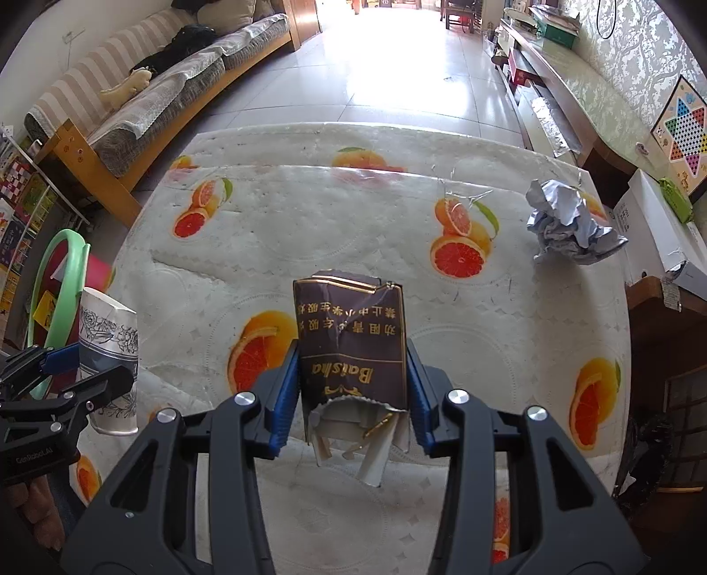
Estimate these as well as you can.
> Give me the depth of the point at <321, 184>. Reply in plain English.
Along the camera's viewing axis, the point at <321, 184> is 23.3 centimeters out.
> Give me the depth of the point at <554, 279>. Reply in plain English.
Along the camera's viewing axis, the point at <554, 279> is 16.9 centimeters out.
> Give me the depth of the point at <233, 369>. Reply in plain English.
Along the camera's viewing axis, the point at <233, 369> is 16.8 centimeters out.
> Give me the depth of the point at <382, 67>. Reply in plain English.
Along the camera's viewing axis, the point at <382, 67> is 126.3 centimeters out.
